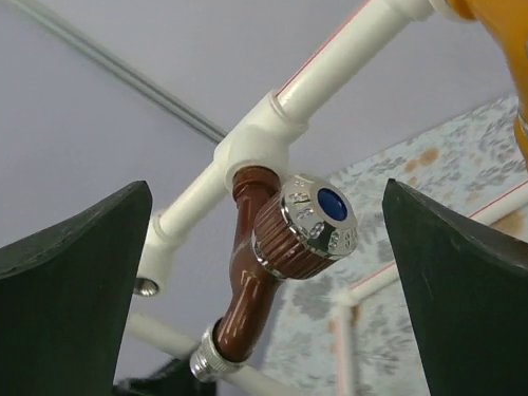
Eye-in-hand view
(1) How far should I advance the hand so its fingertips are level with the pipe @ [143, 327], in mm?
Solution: 42mm
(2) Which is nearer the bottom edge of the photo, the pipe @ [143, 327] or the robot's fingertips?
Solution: the pipe @ [143, 327]
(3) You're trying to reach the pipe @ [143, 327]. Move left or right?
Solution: left
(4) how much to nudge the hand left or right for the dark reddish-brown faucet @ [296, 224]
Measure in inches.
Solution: right by 0.4in
